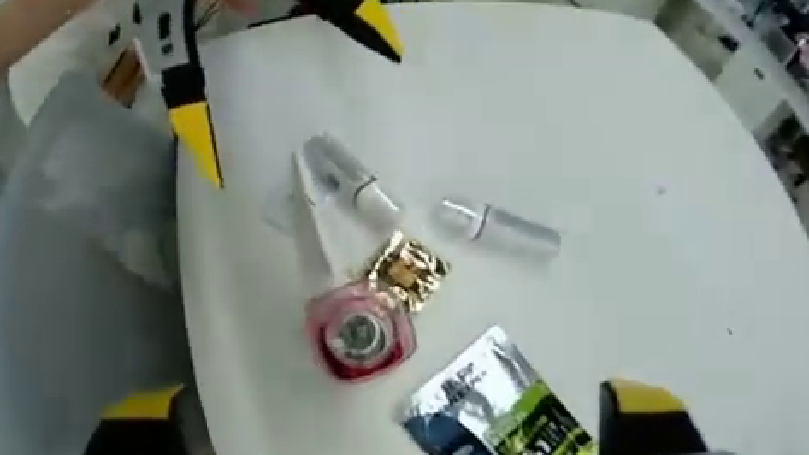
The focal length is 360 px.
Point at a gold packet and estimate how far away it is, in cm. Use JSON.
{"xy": [404, 271], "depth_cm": 31.7}
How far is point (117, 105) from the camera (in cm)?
28.6
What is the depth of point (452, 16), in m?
0.54
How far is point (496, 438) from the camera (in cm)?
25.0
